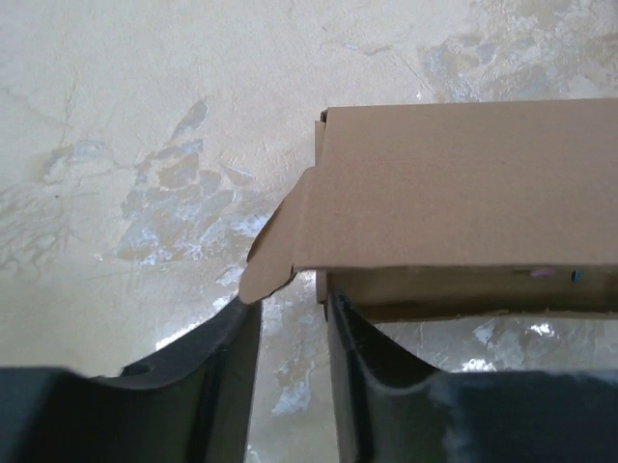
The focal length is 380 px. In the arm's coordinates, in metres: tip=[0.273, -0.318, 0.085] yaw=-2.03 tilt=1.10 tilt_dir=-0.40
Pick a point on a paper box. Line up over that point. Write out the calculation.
Paper box: pixel (463, 184)
Going straight down, the gripper lands at: (294, 296)
Error right in the picture ~ 0.049 m
Error up in the picture ~ 0.020 m
Picture right, in the arm's axes = (cos(yaw), sin(yaw)) = (cos(-2.03), sin(-2.03)) = (-0.443, -0.896)
Picture up, in the arm's axes = (-sin(yaw), cos(yaw)) = (0.896, -0.443)
Move = error right * picture right + error up * picture up = 0.049 * (-0.443, -0.896) + 0.020 * (0.896, -0.443) = (-0.004, -0.053) m
Goal = tip + move = (0.273, -0.318) + (-0.004, -0.053) = (0.269, -0.371) m
Distance to move = sqrt((-0.004)**2 + (-0.053)**2) = 0.053 m
Lined up before the move (within 0.02 m)? 0.053 >= 0.02, so no
